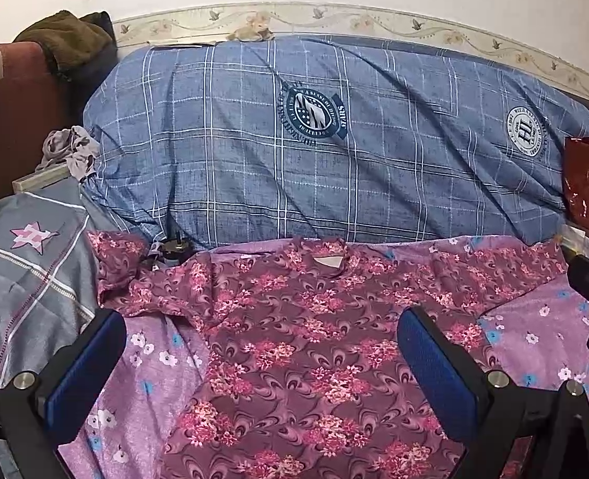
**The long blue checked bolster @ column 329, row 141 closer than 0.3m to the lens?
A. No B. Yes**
A.

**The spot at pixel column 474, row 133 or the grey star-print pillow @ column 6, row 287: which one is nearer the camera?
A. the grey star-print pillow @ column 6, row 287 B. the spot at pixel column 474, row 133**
A.

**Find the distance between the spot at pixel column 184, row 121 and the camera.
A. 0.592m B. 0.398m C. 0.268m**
A.

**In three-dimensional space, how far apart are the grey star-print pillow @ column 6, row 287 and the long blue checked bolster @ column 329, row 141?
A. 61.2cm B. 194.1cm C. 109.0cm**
A.

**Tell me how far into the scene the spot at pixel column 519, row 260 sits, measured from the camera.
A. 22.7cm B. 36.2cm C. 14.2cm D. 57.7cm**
D.

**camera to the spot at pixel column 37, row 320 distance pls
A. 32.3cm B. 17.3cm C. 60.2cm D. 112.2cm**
A.

